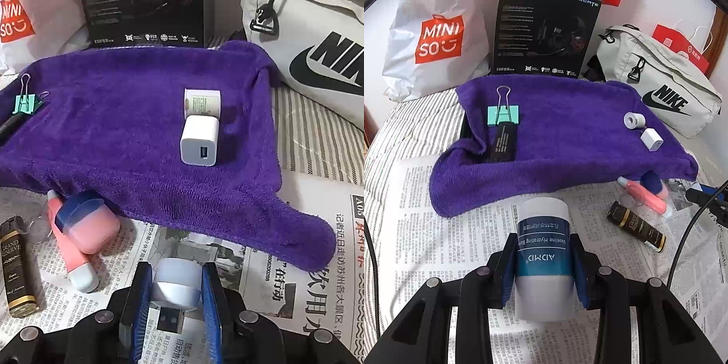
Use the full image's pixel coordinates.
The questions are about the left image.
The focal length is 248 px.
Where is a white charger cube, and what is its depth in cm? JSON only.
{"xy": [199, 140], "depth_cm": 16.9}
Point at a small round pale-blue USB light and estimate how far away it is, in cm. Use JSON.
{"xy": [174, 285], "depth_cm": 10.3}
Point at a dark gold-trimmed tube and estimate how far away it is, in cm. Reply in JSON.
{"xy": [17, 267], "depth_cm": 14.3}
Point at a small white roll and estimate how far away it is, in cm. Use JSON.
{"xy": [202, 102], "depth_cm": 19.6}
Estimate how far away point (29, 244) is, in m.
0.164
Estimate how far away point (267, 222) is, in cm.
13.0
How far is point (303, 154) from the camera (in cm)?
19.7
